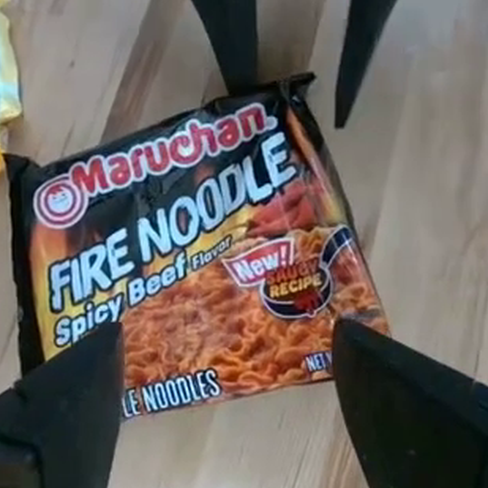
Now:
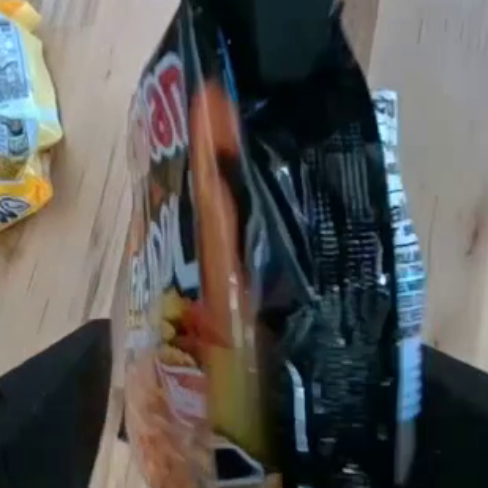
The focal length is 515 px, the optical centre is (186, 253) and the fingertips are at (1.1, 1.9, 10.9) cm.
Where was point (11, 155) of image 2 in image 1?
out of view
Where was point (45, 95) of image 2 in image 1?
[9, 72]
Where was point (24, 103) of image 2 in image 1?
out of view
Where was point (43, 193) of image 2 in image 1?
[0, 162]
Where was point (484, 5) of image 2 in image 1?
[391, 67]
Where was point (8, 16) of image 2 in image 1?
out of view
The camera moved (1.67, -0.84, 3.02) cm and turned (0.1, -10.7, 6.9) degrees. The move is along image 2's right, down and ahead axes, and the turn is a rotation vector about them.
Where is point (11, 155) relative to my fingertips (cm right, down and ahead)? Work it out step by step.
Match in image 1: out of view, so can't triangulate
Depth by eye ≈ 22.8 cm
Right of the camera = (x - centre x) · depth / focal length = (11 - 186) · 22.8 / 515 = -7.7 cm
Down from the camera = (y - centre y) · depth / focal length = (155 - 253) · 22.8 / 515 = -4.3 cm
From the fingertips = (right, down, depth) - fingertips = (-7.7, -4.3, 22.8) - (1.1, 1.9, 10.9) = (-8.8, -6.2, 11.9) cm
Would closing now pinch that exact spot? no
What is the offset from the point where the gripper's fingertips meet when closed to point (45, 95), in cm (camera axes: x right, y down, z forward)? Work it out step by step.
Match in image 1: (9, 72)
Lens distortion: small
Corrected for the turn = (9, 72) rotated by (-0.1, 10.7, -6.9) degrees = (92, 97)
Shift in x = 92 - 45 = 47 px
Pixels from centre = 92 - 186 = -94 px
Depth = (focal length · move right - pixels from centre · move ahead) / shift = (515 · 1.67 - (-94) · 3.02) / 47 = (860.05 - (-283.88)) / 47 = 1143.93 / 47 = 24.3 cm
Right of the camera = (x - centre x) · depth / focal length = (45 - 186) · 24.3 / 515 = -6.7 cm
Down from the camera = (y - centre y) · depth / focal length = (95 - 253) · 24.3 / 515 = -7.5 cm
From the fingertips = (right, down, depth) - fingertips = (-6.7, -7.5, 24.3) - (1.1, 1.9, 10.9) = (-7.8, -9.4, 13.4) cm
Would closing now pinch that exact spot? no
